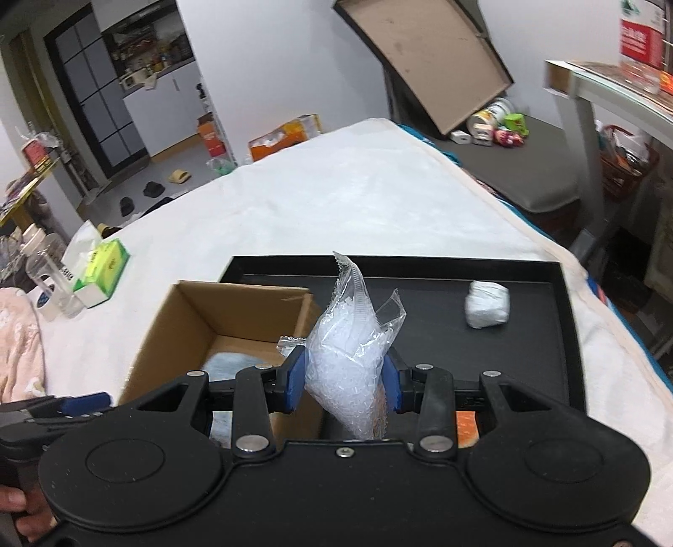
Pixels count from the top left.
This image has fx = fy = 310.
Of the two, pixel 79,275 and the white wad at 487,303, the one nearest the camera is the white wad at 487,303.
The estimated distance from pixel 79,275 to the black tray at 547,337 is 781 mm.
The depth of the open cardboard box at 219,311 is 309 mm.
